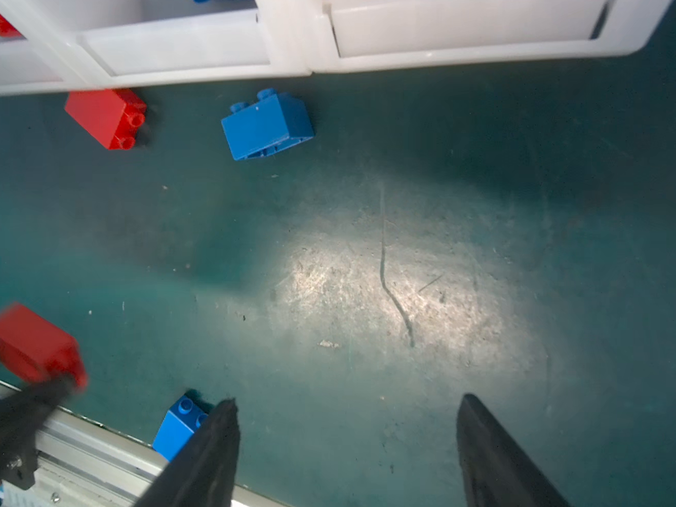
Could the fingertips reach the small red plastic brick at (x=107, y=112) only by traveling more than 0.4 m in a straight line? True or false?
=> false
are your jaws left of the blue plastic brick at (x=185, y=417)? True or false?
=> false
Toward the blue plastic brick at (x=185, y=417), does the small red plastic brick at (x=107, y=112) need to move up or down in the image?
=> down
